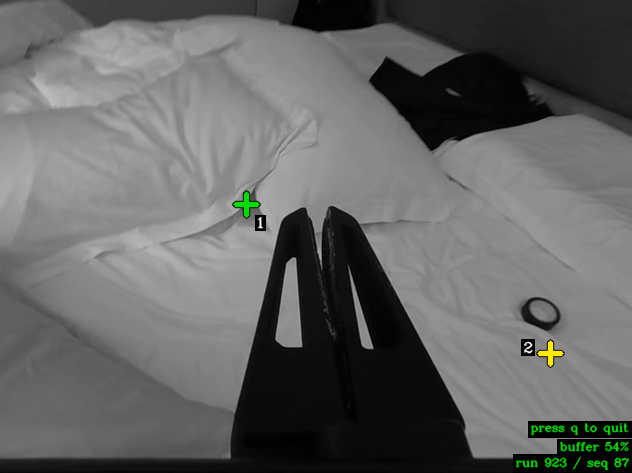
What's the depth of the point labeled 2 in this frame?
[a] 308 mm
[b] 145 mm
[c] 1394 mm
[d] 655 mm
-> [d] 655 mm
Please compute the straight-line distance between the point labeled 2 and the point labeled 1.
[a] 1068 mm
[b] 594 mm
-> [b] 594 mm
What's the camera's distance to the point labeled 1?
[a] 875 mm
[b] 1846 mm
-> [a] 875 mm
